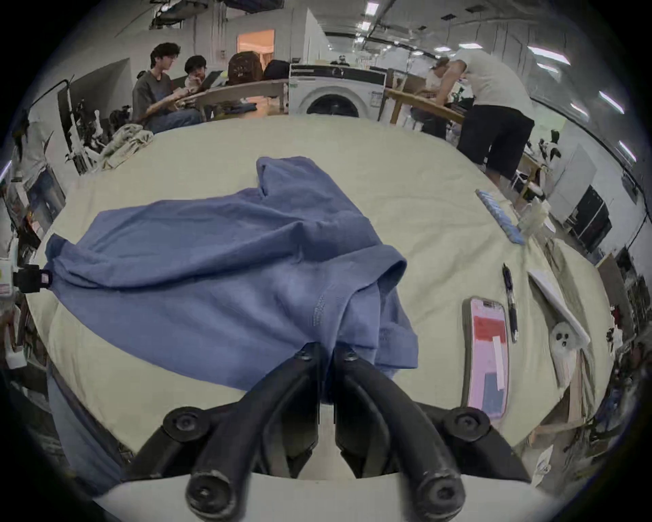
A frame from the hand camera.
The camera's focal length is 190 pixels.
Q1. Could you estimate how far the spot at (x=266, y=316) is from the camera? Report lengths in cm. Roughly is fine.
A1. 17

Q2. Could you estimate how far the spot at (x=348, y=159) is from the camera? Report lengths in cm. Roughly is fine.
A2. 40

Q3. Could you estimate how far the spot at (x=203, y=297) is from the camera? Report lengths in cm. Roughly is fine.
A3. 18

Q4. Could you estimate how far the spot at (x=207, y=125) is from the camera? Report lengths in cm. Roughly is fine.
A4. 64

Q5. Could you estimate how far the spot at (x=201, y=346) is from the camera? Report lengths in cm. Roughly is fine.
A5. 15

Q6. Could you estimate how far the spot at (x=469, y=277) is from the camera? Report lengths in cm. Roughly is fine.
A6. 24

